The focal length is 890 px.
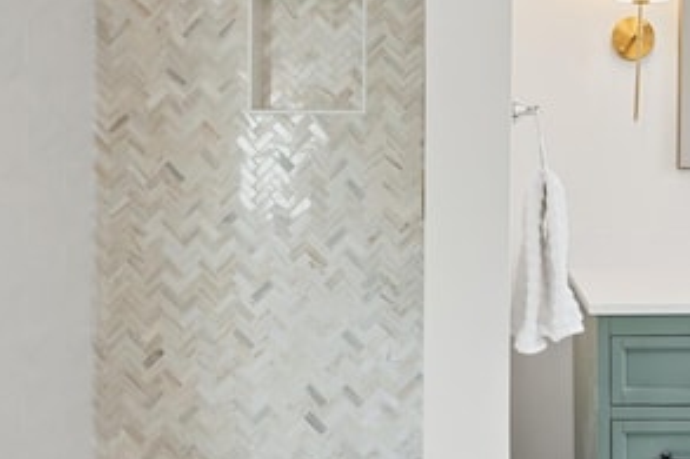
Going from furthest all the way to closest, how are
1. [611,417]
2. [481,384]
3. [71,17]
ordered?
1. [71,17]
2. [611,417]
3. [481,384]

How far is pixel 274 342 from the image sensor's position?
96.5 inches

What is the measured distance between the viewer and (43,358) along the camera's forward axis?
2.28 meters

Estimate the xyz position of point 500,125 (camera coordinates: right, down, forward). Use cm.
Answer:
(25, -17, 142)

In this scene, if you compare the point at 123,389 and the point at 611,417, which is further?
the point at 123,389

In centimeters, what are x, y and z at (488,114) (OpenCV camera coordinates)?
(23, -19, 143)

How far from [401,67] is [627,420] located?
107cm

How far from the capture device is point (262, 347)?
8.06 feet

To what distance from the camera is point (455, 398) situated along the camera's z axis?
148 cm

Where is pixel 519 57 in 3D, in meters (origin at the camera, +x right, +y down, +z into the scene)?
(0.50, -0.49, 2.50)

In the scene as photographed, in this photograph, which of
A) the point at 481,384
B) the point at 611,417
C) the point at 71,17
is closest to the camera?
the point at 481,384

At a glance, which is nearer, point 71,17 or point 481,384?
point 481,384

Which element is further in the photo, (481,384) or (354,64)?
(354,64)

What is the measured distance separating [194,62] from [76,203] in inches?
18.5

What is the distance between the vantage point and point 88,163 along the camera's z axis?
8.08ft

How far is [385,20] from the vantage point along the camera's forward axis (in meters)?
2.35

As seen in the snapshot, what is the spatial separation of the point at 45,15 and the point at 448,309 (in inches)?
52.5

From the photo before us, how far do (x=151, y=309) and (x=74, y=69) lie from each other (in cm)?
65

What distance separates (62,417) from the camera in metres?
2.38

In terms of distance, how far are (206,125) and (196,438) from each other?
0.84m

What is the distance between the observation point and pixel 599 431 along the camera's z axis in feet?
6.23

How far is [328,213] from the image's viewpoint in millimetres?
2408

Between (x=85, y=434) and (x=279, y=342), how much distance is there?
55 cm
